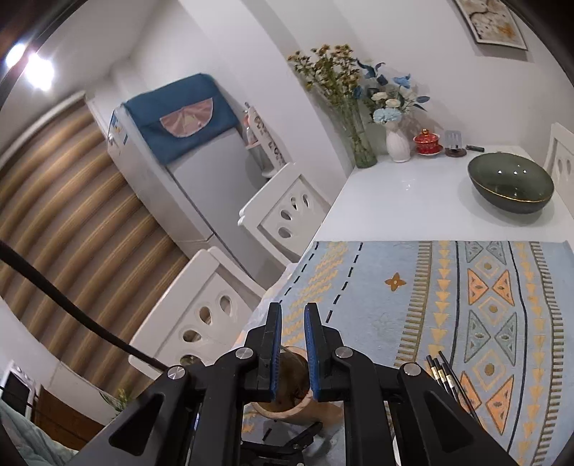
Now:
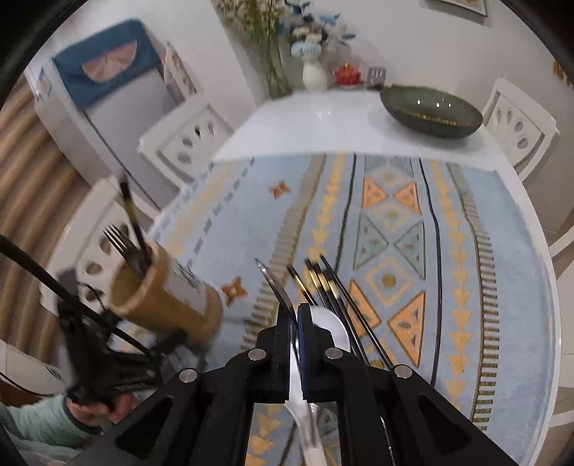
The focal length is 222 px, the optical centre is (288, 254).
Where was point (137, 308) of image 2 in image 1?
[295, 415]
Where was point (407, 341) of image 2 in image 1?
[498, 416]
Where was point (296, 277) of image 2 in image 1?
hidden
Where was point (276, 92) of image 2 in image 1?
[362, 160]
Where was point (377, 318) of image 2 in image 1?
[479, 401]
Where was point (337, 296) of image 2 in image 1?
[452, 386]
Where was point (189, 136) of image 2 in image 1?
[287, 209]
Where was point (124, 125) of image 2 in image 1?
[209, 186]
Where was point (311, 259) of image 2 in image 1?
[432, 356]
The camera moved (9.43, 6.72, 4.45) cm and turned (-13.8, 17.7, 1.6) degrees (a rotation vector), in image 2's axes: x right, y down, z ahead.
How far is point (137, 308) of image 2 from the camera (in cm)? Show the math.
Same point in image 1: (295, 415)
Lens distortion: too large to triangulate
Depth ~ 16.9 cm
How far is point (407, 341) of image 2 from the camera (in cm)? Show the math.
Same point in image 1: (498, 416)
Lens distortion: too large to triangulate
Depth ~ 19.9 cm
